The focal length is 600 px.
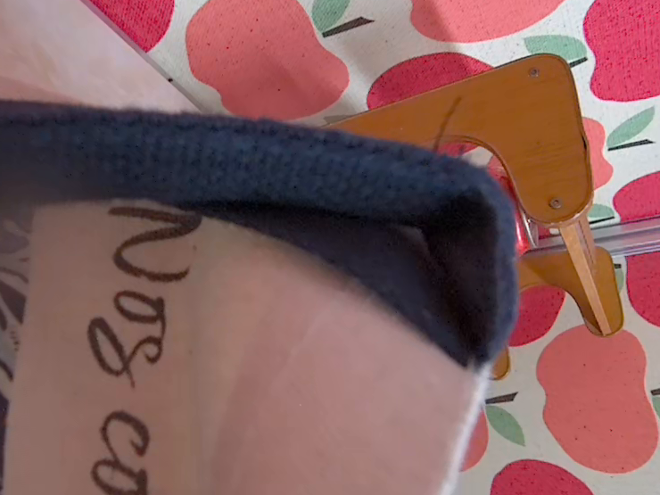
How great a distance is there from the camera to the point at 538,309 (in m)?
0.960

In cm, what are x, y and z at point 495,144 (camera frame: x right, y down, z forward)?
(10.4, -6.3, 42.6)

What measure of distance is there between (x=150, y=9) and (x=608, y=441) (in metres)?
0.764

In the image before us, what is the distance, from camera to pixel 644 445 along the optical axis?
85.0 cm

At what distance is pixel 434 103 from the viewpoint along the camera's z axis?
45.1 cm

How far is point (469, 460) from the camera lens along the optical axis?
921mm

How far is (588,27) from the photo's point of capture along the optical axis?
1.967 feet

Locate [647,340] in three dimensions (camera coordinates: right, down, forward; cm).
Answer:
(41.1, 11.9, 89.3)

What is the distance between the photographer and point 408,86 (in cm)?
64.7

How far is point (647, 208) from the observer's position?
0.901m

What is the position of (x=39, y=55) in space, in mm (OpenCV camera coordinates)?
(-207, -128, 399)

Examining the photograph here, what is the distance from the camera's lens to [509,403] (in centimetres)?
93.0

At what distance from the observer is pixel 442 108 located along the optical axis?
0.447 metres
